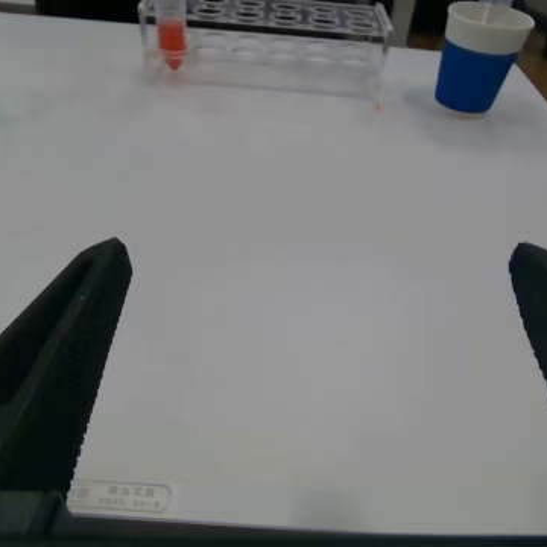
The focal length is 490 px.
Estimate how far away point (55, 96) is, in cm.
46.8
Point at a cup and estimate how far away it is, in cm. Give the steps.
Pixel: (488, 29)
Endpoints: (443, 52), (512, 63)
Span in pixels = sqrt((512 - 443)**2 + (63 - 52)**2) = 70 px
True span ~ 6.4 cm
Distance = focal length * true span / span in pixels = 490 * 6.4 / 70 = 44.8 cm
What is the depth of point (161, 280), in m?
0.306
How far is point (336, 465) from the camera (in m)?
0.229
